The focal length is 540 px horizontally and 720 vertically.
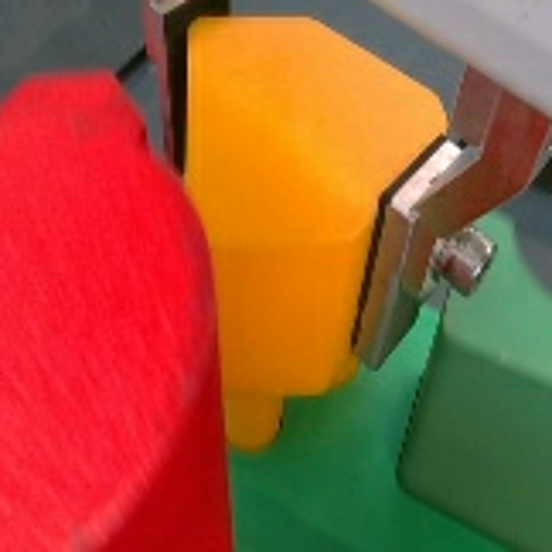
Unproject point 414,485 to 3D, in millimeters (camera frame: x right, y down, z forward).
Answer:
(38, 44, 147)

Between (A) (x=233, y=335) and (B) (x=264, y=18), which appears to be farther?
(B) (x=264, y=18)

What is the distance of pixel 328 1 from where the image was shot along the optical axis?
0.42 m

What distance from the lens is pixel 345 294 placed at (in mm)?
112

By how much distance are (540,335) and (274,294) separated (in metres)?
0.06

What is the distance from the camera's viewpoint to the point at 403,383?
0.17m

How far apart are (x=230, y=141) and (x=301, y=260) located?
0.03m

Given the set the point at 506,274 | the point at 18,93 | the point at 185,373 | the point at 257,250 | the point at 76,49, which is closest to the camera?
the point at 185,373

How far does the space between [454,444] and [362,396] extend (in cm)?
3.9

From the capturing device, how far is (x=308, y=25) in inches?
5.82

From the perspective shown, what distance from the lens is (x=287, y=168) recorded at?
0.365 ft

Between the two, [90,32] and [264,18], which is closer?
[264,18]

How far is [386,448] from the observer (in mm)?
158

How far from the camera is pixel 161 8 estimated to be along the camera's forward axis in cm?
13.7

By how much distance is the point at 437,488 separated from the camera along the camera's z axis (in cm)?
14.3

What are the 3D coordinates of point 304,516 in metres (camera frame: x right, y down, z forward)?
(0.008, 0.050, 0.146)

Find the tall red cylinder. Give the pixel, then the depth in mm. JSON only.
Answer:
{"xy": [25, 410], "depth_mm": 42}
